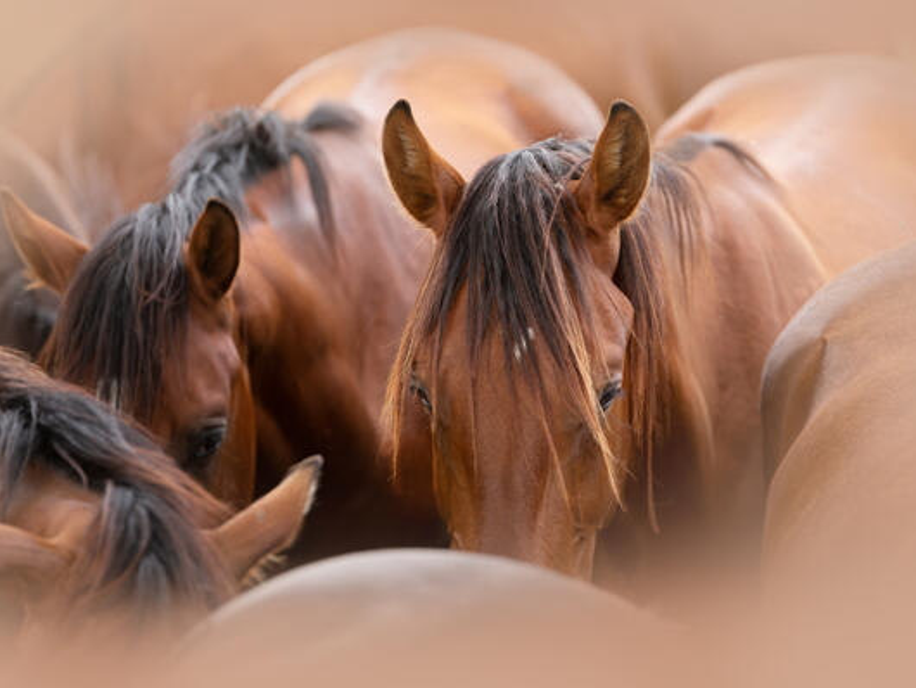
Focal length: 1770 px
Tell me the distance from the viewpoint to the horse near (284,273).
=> 2.38 meters
